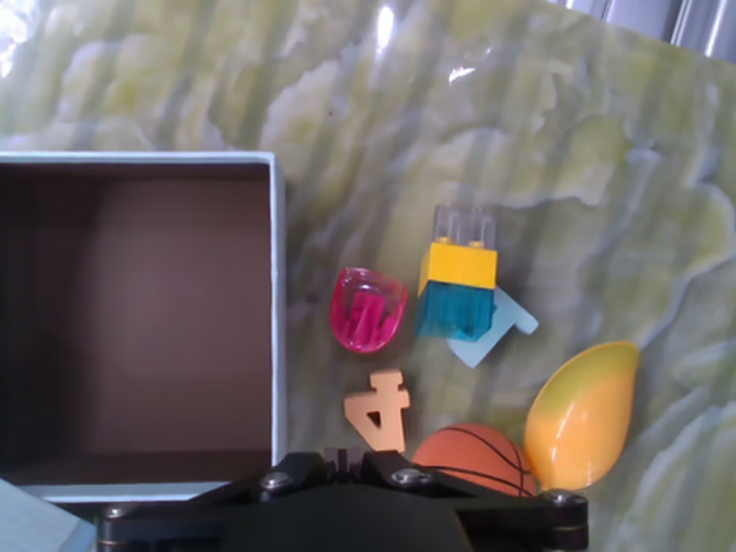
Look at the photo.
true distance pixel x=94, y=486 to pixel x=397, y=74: 253 millimeters.
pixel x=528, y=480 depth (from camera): 322 millimeters.
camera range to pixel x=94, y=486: 322 millimeters.
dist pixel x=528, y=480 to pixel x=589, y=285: 110 millimeters.
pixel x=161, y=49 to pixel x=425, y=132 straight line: 144 millimeters.
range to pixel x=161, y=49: 359 millimeters.
